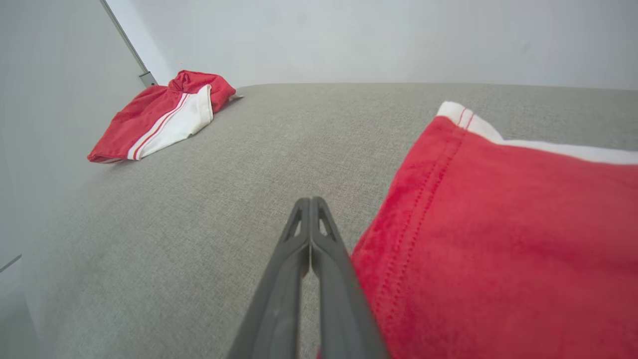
distance from camera to pixel column 162, row 74: 96.0cm
pixel column 139, row 224 to pixel column 395, row 90 straight line: 32.6cm
distance from camera to pixel column 370, row 122: 25.0cm
pixel column 139, row 224 z-depth: 23.8cm
farthest of pixel column 395, row 90 and pixel column 406, row 29: Pixel column 406, row 29
3D dist pixel column 67, row 137 to pixel column 552, row 14: 123.8cm
shallower of pixel column 67, row 137 and pixel column 552, row 14: Pixel column 552, row 14
